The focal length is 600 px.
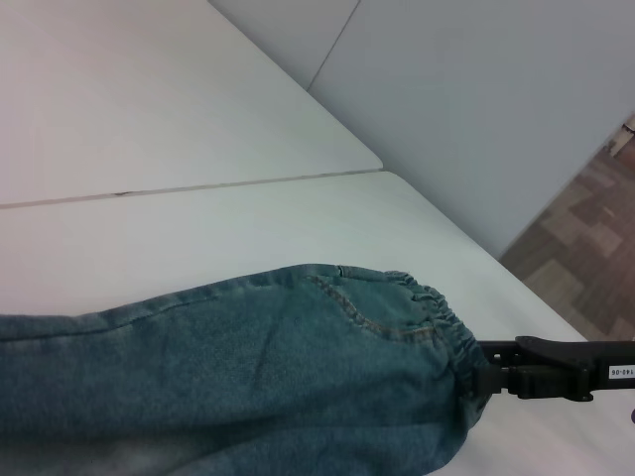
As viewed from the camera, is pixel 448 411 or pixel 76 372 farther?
pixel 448 411

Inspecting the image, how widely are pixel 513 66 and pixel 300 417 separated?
579 millimetres

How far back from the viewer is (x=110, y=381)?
1.009ft

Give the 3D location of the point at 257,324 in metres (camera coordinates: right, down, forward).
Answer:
(-0.034, 0.053, 0.382)

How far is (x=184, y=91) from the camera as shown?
675 millimetres

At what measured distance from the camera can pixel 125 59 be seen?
2.158 ft

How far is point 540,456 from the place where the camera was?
0.495 metres

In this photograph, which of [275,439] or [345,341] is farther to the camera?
[345,341]

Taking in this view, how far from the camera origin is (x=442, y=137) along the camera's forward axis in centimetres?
82.8

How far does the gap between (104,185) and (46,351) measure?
0.623 feet

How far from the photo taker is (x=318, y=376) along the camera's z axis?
37.0 centimetres

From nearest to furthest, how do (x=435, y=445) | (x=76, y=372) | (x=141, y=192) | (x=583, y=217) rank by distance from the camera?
(x=76, y=372) → (x=435, y=445) → (x=141, y=192) → (x=583, y=217)

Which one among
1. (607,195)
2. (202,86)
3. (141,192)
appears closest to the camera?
(141,192)

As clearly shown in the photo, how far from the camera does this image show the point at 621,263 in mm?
3752

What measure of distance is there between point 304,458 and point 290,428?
19 mm

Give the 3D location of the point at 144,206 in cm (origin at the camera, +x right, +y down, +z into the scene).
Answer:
(-12.9, -2.7, 46.9)

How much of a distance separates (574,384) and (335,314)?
0.165 meters

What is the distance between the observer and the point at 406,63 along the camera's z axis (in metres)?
0.837

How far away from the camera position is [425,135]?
0.841 metres

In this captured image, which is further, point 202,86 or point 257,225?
point 202,86

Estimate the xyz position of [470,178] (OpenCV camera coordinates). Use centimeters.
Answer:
(21.5, -8.6, 81.7)

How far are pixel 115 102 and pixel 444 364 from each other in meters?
0.383

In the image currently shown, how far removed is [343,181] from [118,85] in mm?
271
